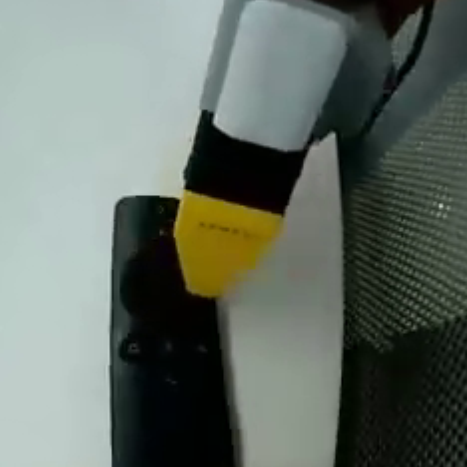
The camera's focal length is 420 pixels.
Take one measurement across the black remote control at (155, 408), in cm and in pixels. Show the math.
True size ≈ 3.6 cm
Edge pixels: (113, 413), (228, 401)
Apparent size = sqrt((228 - 113)^2 + (413 - 401)^2) = 116 px
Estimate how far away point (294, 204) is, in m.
0.19
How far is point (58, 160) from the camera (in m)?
0.21
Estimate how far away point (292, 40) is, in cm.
6.4
